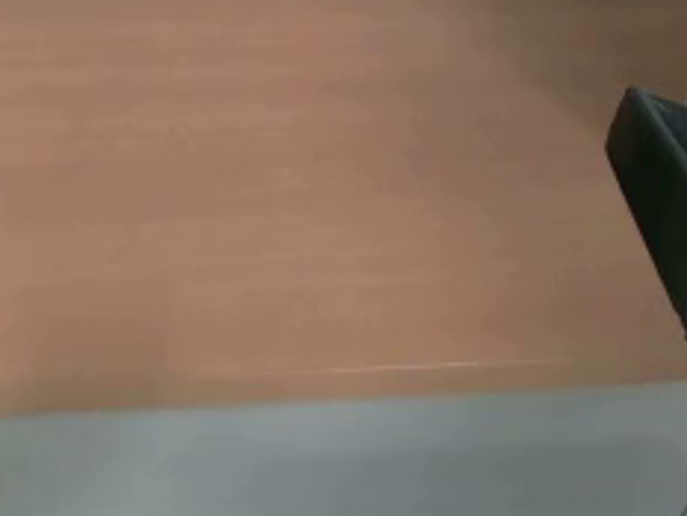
distance from camera to point 216,284? A rough figure will do. Answer in a sentence.
Answer: Point 216,284 appears at a camera distance of 38 centimetres.
Depth of point 143,45 minus depth of point 485,219? A rough figure will do. Answer in a sentence.
Answer: The distance from the camera to point 143,45 exceeds that to point 485,219 by 7 centimetres.
Work out how far point 423,154 is from the camera's viewpoint. A rough figure will do. Answer in a sentence.
Answer: The distance between the camera and point 423,154 comes out to 45 centimetres.
